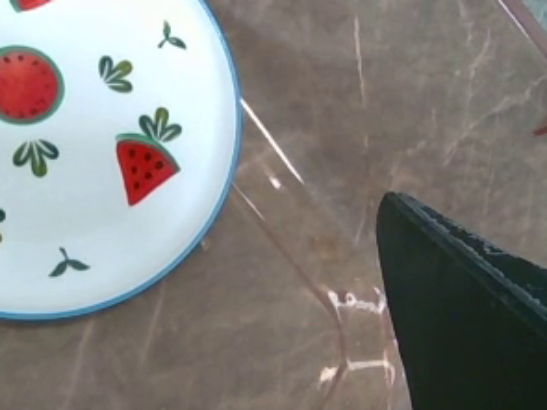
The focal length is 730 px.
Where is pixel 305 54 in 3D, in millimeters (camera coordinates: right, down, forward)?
(19, -90, 432)

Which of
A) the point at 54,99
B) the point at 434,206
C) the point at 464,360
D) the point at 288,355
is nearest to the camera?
the point at 464,360

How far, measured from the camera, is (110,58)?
0.36 metres

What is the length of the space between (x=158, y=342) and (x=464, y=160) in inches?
9.21

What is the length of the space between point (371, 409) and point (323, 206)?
11.1cm

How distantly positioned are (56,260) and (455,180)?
258 millimetres

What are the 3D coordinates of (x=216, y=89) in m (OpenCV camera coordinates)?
(-0.031, -0.061, 0.380)

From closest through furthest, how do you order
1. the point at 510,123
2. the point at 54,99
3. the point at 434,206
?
the point at 54,99 → the point at 434,206 → the point at 510,123

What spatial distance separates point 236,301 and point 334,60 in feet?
0.53

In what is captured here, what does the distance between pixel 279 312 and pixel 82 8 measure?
18.9 centimetres

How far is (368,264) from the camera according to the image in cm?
42.7

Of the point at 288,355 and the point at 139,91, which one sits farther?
the point at 288,355

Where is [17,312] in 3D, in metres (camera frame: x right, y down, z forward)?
(-0.112, 0.047, 0.315)

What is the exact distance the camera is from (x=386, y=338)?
16.70 inches

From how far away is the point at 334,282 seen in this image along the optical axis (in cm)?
41.4

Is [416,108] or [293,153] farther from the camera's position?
[416,108]

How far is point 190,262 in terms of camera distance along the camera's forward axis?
37.4 cm

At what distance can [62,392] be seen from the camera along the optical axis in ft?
1.09

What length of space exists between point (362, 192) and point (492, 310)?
1.112ft

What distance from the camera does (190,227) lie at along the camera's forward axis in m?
0.36

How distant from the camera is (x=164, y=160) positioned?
363 mm

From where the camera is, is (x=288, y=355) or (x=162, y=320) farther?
(x=288, y=355)

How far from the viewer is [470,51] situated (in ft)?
1.64
